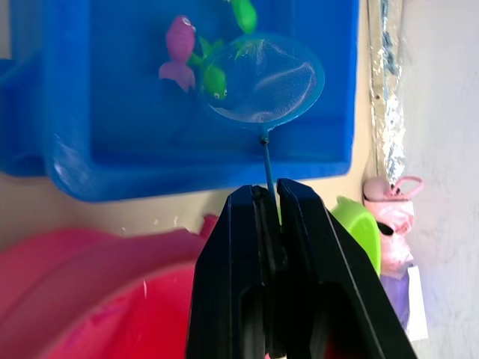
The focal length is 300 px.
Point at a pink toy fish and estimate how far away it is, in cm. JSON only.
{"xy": [180, 35], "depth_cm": 16.7}
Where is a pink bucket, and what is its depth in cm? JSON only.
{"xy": [90, 295], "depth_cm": 7.0}
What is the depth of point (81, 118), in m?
0.081
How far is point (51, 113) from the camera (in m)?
0.076
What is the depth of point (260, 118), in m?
0.165
